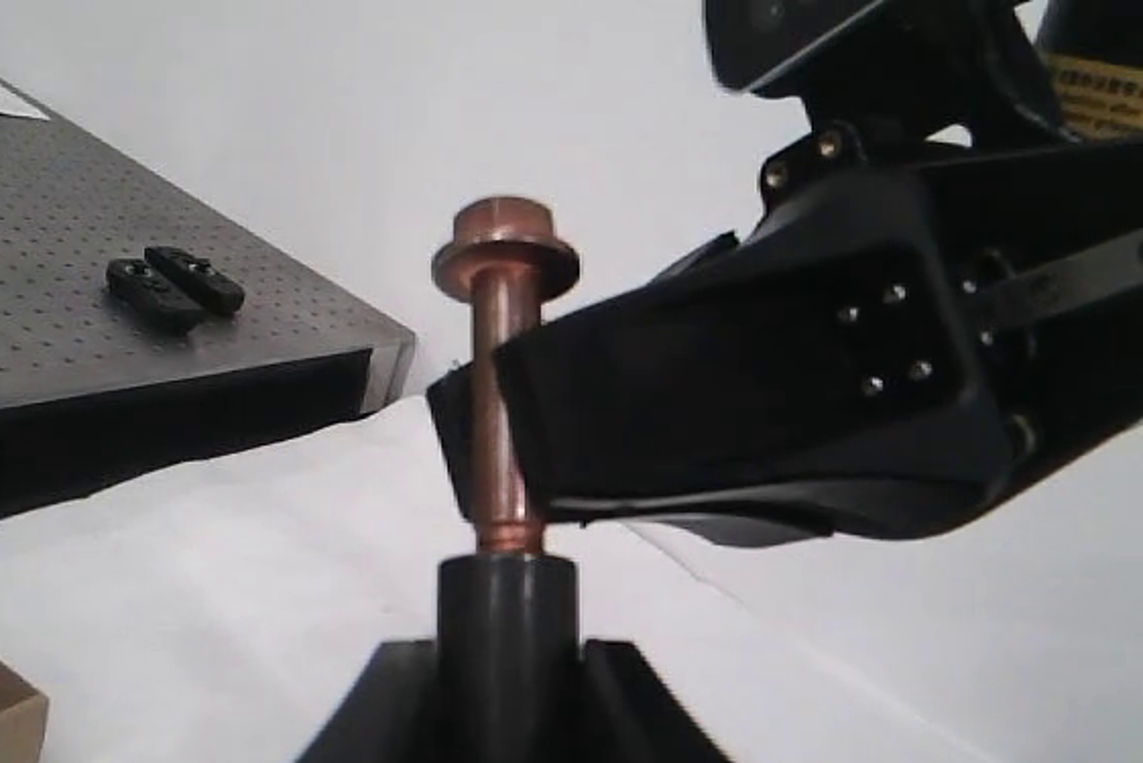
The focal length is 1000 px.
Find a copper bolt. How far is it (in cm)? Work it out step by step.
Location: (503, 263)
Edges: (506, 198), (506, 552)
Size in pixels = 552 - 198 = 354 px
Physical size ≈ 4.6 cm
Distance from the camera = focal length × physical size / size in pixels = 1000 × 4.6 / 354 = 13.0 cm
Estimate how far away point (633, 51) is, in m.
0.760
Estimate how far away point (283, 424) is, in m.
0.844
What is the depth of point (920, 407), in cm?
12.9
